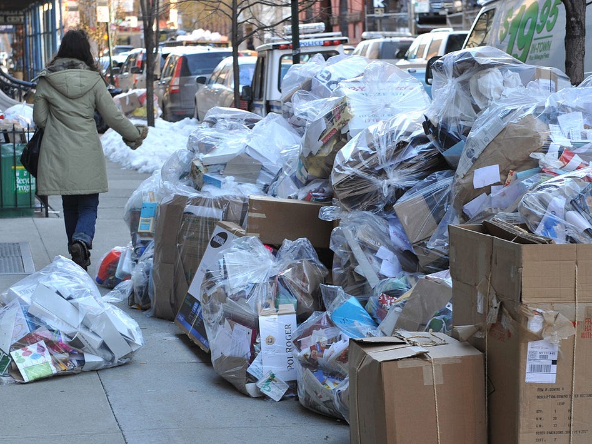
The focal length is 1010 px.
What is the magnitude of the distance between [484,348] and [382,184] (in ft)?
6.26

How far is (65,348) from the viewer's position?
5337mm

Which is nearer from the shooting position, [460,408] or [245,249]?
[460,408]

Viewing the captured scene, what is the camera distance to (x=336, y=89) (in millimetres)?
6733

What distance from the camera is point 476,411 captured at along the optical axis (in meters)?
3.67

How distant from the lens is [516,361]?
137 inches

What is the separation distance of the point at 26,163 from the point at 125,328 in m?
2.72

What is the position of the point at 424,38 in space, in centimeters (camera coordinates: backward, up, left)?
(-2032, 364, -255)

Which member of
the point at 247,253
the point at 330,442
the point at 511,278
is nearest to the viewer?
the point at 511,278

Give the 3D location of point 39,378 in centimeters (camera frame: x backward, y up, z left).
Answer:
(-518, -81, 134)

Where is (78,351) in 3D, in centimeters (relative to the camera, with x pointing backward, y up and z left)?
(-538, -70, 117)

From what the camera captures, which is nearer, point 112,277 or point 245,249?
point 245,249

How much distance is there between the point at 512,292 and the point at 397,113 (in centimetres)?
304

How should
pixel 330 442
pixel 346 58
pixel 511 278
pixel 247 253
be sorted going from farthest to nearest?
pixel 346 58 > pixel 247 253 > pixel 330 442 > pixel 511 278

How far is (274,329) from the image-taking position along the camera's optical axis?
5.06 metres

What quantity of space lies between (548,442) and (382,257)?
1.89 metres

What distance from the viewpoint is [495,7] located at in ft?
33.7

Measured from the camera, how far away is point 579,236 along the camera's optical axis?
12.5 feet

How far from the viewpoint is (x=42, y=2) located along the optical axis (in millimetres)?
29219

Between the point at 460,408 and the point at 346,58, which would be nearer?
the point at 460,408

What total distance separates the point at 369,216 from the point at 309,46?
1208 cm

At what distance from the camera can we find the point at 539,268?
11.2ft

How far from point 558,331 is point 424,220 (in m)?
1.77
